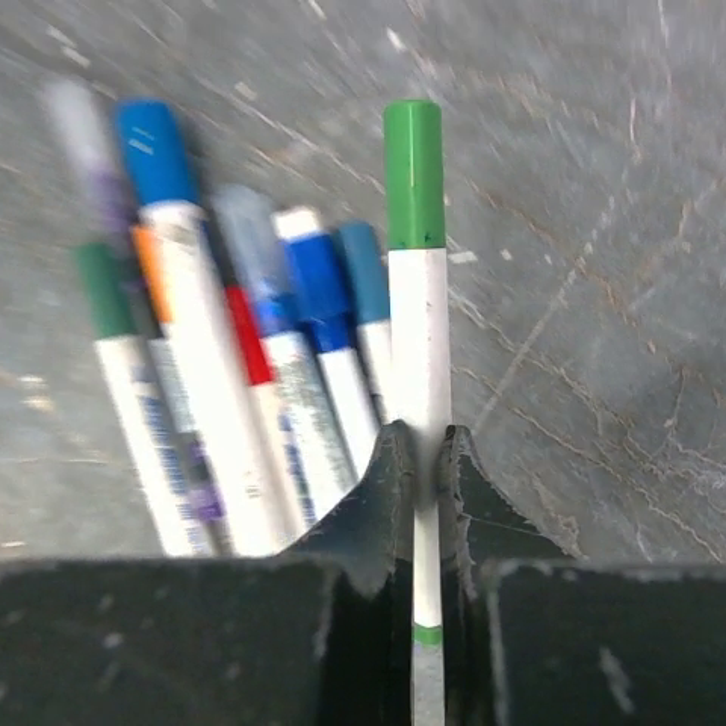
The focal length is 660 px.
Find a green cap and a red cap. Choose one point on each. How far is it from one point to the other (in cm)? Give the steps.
Green cap: at (412, 117), depth ≈ 13.4 cm
Red cap: at (239, 309), depth ≈ 19.2 cm
Offset in the image plane ≈ 6.3 cm
Depth offset = 19.2 − 13.4 = 5.8 cm
Straight-line distance = √(offset in the image plane² + depth offset²) = √(6.3² + 5.8²) = 8.6 cm
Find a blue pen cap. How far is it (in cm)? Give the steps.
Pixel: (155, 152)
Edge pixels: (139, 98), (167, 200)
Span in the image = √((167 − 139)² + (200 − 98)²) = 106 px
Actual span ≈ 3.0 cm
Depth = focal length × actual span / span in the image = 660 × 3.0 / 106 = 18.7 cm
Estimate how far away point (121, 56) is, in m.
0.201
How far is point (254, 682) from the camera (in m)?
0.031
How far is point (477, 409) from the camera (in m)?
0.203
